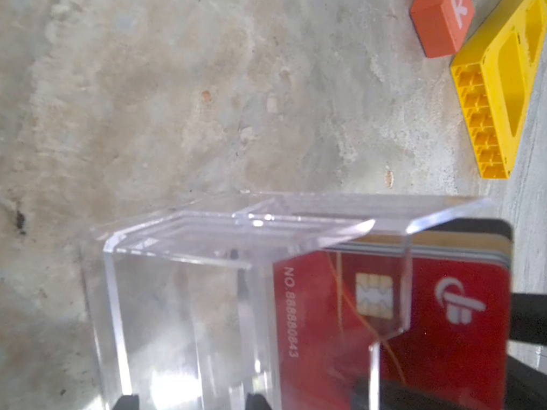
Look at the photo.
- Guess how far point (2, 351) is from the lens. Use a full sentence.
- The camera is separated from point (2, 351) by 7.4 cm.
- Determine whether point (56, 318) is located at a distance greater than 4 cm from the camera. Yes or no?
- yes
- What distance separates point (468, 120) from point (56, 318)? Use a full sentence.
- The distance of point (468, 120) from point (56, 318) is about 27.8 cm.
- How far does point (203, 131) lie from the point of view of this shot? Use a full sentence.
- In this image, the depth of point (203, 131) is roughly 11.4 cm.
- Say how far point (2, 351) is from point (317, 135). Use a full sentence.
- distance from point (2, 351) to point (317, 135) is roughly 13.2 cm
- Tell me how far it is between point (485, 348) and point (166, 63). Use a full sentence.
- The distance separating point (485, 348) and point (166, 63) is roughly 10.6 cm.
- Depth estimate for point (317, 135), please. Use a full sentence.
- The depth of point (317, 135) is 16.0 cm.
